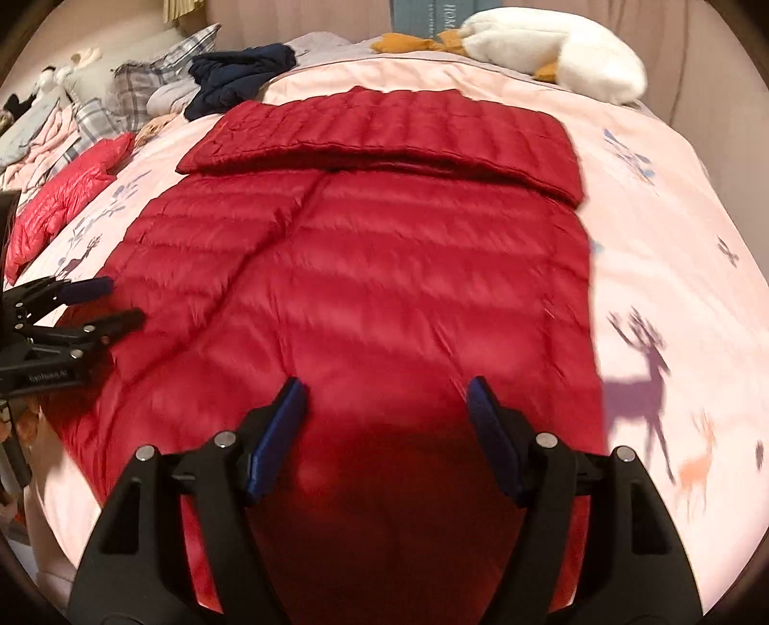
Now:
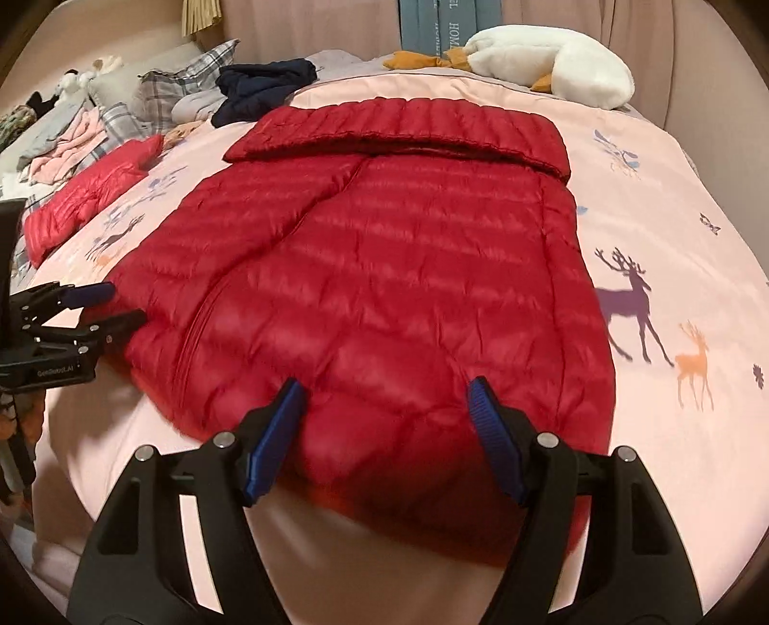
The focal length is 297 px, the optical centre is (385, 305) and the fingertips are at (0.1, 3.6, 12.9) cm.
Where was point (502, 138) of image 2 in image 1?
[502, 150]
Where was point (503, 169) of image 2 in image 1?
[502, 195]
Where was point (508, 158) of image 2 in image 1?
[508, 179]
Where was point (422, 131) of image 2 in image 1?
[396, 140]
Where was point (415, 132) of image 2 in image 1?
[386, 143]
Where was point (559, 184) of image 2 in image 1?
[571, 212]
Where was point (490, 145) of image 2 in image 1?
[486, 161]
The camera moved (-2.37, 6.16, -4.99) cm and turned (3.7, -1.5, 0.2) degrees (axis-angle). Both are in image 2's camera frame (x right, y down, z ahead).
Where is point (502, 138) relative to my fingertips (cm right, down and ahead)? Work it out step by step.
Same point in image 1: (502, 150)
Lens distortion: too large to triangulate
Depth by eye ≈ 24.9 cm
Right of the camera ≈ 11.9 cm
Down from the camera ≈ -16.9 cm
Offset = (right, down, depth) - fingertips = (11.9, -16.9, 24.9) - (0.1, 3.6, 12.9) = (11.8, -20.5, 12.0) cm
Would closing now pinch that exact spot? no
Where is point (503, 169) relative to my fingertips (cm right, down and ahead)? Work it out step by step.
Same point in image 1: (502, 195)
Lens distortion: too large to triangulate
Depth by eye ≈ 23.7 cm
Right of the camera ≈ 10.9 cm
Down from the camera ≈ -12.5 cm
Offset = (right, down, depth) - fingertips = (10.9, -12.5, 23.7) - (0.1, 3.6, 12.9) = (10.8, -16.1, 10.8) cm
Would closing now pinch that exact spot? no
